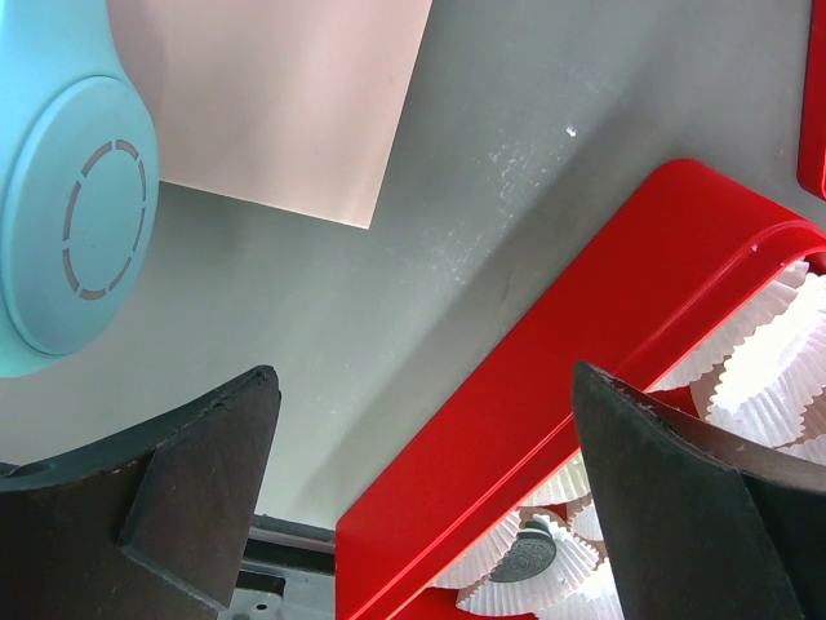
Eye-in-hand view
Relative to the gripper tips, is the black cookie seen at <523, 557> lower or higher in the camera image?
Lower.
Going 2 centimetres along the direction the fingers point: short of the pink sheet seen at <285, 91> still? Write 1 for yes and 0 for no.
1
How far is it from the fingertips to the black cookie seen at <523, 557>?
0.18 metres.
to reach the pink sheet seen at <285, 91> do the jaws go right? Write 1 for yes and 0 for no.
0
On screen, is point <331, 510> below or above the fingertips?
Below.
